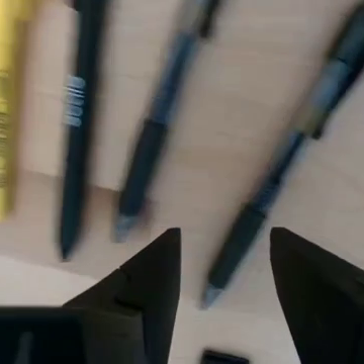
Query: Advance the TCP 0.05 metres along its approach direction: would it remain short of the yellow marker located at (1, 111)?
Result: no
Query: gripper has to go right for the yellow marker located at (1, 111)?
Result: no
